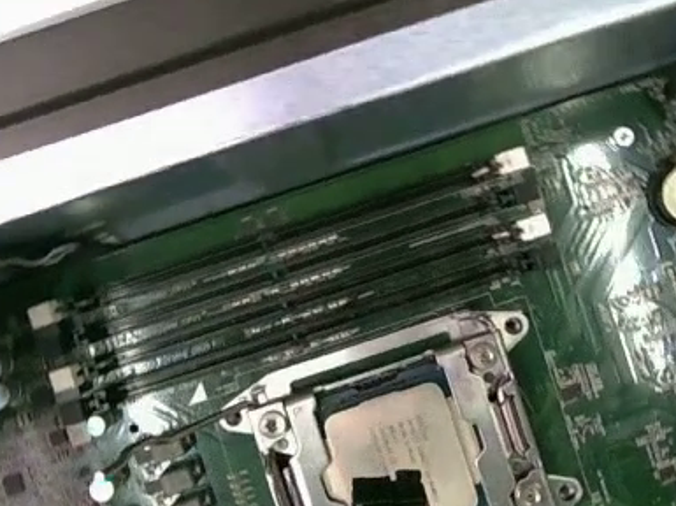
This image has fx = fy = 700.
Check the photo: how much farther is the spot at (357, 185) than the spot at (292, 106)?
[A] 15 cm
[B] 30 cm
A
Range to the spot at (176, 173)?
[A] 4 cm
[B] 8 cm
[C] 14 cm
B
Give the depth of the spot at (260, 496) relative to the camera.
[A] 11 cm
[B] 22 cm
[C] 16 cm
B
Between the spot at (373, 183) and the spot at (260, 496), how far is it?
[A] 100 cm
[B] 22 cm
[C] 11 cm
[D] 47 cm
C
